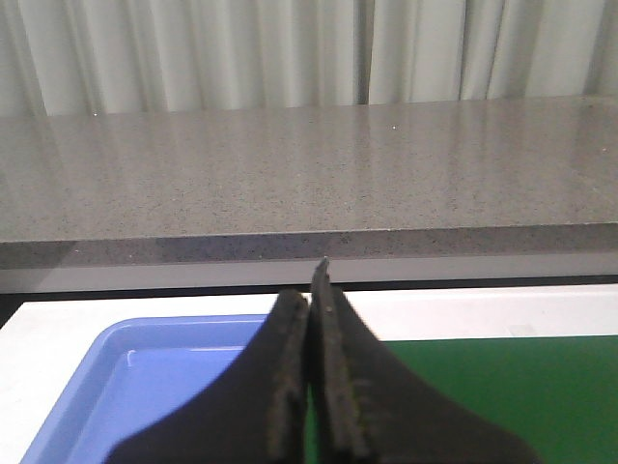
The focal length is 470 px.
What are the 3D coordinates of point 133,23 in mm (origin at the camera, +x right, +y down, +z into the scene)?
(-390, -419, 1066)

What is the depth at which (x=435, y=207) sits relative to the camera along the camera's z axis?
63.0 centimetres

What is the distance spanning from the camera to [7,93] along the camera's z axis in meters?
1.122

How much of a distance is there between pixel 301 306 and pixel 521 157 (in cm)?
77.4

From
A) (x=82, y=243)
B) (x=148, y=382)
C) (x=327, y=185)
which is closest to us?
(x=148, y=382)

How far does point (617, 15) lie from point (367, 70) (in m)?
0.572

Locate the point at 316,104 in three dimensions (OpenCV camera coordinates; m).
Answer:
(0.016, -0.262, 1.156)

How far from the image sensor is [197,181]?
2.435ft

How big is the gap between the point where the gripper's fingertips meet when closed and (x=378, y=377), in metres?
0.046

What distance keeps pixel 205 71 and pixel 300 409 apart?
1.149 m

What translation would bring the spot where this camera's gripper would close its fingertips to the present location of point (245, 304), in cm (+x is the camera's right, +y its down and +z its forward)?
(-8.1, 8.4, 49.2)

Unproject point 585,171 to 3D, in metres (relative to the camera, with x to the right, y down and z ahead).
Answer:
(0.413, -0.062, 0.720)

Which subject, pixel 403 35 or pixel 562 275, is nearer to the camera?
pixel 562 275

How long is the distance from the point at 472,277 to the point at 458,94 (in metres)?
0.652

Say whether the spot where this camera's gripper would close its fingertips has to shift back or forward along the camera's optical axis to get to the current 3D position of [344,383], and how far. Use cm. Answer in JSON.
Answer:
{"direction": "back", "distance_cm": 4.5}

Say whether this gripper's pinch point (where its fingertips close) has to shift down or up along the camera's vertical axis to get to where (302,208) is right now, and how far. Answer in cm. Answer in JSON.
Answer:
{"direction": "up", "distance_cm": 3.9}

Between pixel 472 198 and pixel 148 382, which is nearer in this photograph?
pixel 148 382

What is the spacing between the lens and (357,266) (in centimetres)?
61.6

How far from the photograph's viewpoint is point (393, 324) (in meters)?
0.570

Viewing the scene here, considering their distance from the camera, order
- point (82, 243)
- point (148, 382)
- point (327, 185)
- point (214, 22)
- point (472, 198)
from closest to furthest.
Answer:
point (148, 382) < point (82, 243) < point (472, 198) < point (327, 185) < point (214, 22)

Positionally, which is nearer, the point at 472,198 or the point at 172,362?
the point at 172,362

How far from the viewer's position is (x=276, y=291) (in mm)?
633

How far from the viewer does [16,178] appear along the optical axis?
30.76 inches

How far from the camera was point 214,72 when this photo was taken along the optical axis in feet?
3.666

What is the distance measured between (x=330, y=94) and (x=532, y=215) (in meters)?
0.654

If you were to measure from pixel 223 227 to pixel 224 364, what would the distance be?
171 millimetres

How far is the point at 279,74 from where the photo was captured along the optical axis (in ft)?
3.658
